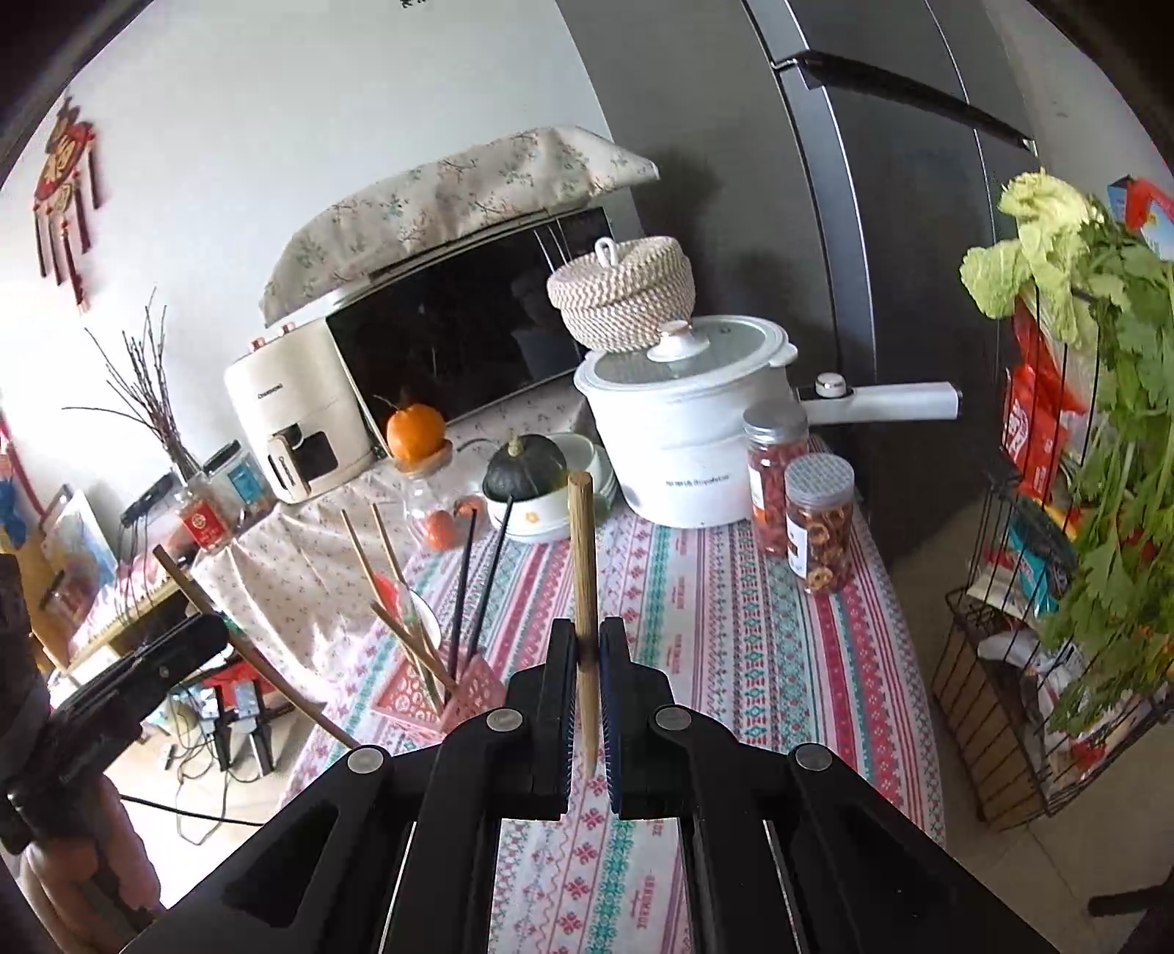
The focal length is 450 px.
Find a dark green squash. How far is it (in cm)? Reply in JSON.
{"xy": [527, 468], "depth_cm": 52.3}
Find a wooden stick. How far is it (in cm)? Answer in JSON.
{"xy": [588, 627], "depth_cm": 12.4}
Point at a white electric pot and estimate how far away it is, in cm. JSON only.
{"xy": [666, 405], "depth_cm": 38.7}
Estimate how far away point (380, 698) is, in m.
0.299
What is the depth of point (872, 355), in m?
0.454
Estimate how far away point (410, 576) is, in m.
0.582
